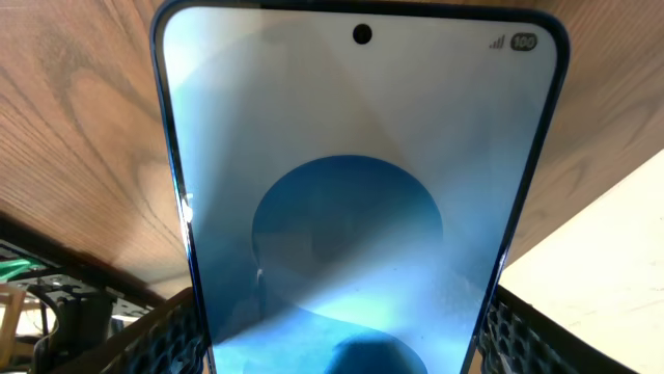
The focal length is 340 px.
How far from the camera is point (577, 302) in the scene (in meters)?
0.610

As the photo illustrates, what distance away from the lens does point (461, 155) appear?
69 mm

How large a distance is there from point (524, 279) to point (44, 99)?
85.2cm

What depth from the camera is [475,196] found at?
0.238ft

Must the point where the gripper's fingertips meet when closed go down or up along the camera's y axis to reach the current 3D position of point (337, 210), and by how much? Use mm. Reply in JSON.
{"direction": "up", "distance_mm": 29}

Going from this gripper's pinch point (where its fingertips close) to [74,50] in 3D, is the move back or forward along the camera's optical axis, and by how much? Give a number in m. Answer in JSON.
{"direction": "forward", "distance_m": 0.099}

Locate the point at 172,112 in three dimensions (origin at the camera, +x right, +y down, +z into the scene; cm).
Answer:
(-3.2, -1.5, 6.6)

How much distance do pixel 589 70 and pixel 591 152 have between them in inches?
6.19

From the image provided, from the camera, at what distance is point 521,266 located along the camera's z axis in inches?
29.36

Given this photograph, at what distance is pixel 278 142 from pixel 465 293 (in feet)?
0.190

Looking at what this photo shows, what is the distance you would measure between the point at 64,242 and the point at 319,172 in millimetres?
443

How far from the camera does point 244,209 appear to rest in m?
0.075

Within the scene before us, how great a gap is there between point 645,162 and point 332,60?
0.546 meters

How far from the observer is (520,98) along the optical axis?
0.064 m

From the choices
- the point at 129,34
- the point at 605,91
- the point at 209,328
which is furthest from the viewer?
the point at 605,91

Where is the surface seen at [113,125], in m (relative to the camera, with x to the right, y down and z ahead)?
(-0.162, -0.046, 0.245)

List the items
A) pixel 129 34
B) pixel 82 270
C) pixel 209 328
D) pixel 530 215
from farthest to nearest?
pixel 530 215 → pixel 82 270 → pixel 129 34 → pixel 209 328

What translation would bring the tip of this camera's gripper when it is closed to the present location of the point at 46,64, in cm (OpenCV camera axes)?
(-17.1, -10.7, 10.4)

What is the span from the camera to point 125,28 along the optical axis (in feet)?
0.615

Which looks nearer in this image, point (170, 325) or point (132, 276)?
point (170, 325)

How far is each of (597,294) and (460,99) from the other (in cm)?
68.0

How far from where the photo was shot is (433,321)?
3.43 inches

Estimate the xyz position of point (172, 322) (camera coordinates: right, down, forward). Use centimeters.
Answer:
(-3.8, 3.1, 7.8)

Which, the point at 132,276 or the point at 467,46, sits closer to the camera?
the point at 467,46

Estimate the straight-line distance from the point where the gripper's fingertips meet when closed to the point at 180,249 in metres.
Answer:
0.407

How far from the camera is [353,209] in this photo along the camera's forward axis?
0.074 m

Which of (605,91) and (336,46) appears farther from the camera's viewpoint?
(605,91)
